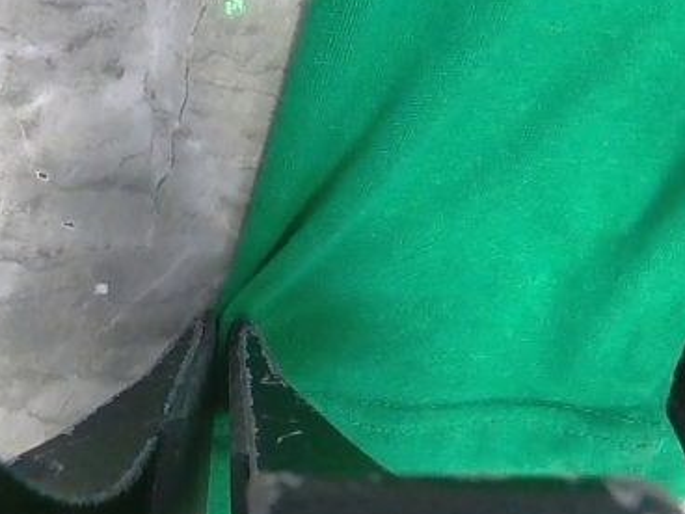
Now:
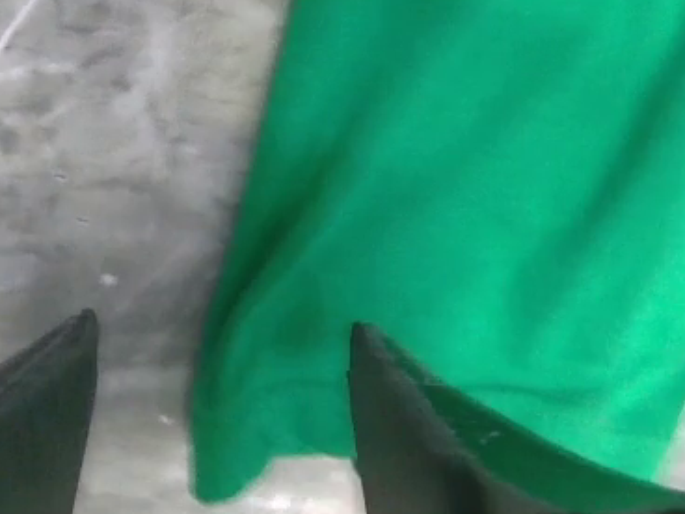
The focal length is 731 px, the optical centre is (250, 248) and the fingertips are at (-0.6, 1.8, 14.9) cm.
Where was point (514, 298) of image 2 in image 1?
[558, 309]
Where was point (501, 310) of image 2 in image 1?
[542, 321]
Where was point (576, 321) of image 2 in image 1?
[627, 335]
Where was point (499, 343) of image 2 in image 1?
[537, 356]
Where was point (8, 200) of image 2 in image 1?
out of view
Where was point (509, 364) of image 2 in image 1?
[547, 378]
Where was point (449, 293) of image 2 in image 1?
[481, 300]
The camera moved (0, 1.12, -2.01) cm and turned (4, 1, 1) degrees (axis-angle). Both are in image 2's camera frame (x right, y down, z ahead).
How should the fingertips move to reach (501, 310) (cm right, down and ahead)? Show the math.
Match in image 1: (542, 321)
Lens distortion: small
With the camera's turn undone = (542, 321) rotated by (-4, -1, -1) degrees = (532, 367)
Shift in y = 367 - 310 = 57 px
Pixels from centre = 367 - 248 = 119 px
Depth = (focal length × move down - pixels from centre × move ahead) / shift = (731 × 1.12 - 119 × (-2.01)) / 57 = (818.72 - (-239.19)) / 57 = 1057.91 / 57 = 18.6 cm
Right of the camera = (x - centre x) × depth / focal length = (501 - 250) × 18.6 / 731 = 6.4 cm
Down from the camera = (y - centre y) × depth / focal length = (310 - 248) × 18.6 / 731 = 1.6 cm
From the fingertips = (right, down, depth) - fingertips = (6.4, 1.6, 18.6) - (-0.6, 1.8, 14.9) = (7.0, -0.2, 3.7) cm
Is that point where the fingertips would close? no
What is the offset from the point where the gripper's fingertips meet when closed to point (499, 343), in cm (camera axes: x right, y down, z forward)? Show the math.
Match in image 1: (537, 356)
Lens distortion: small
With the camera's turn undone = (537, 356) rotated by (-4, -1, -1) degrees = (528, 403)
Shift in y = 403 - 343 = 60 px
Pixels from centre = 403 - 248 = 155 px
Depth = (focal length × move down - pixels from centre × move ahead) / shift = (731 × 1.12 - 155 × (-2.01)) / 60 = (818.72 - (-311.55)) / 60 = 1130.27 / 60 = 18.8 cm
Right of the camera = (x - centre x) × depth / focal length = (499 - 250) × 18.8 / 731 = 6.4 cm
Down from the camera = (y - centre y) × depth / focal length = (343 - 248) × 18.8 / 731 = 2.4 cm
From the fingertips = (right, down, depth) - fingertips = (6.4, 2.4, 18.8) - (-0.6, 1.8, 14.9) = (7.0, 0.6, 3.9) cm
Is that point where the fingertips would close? no
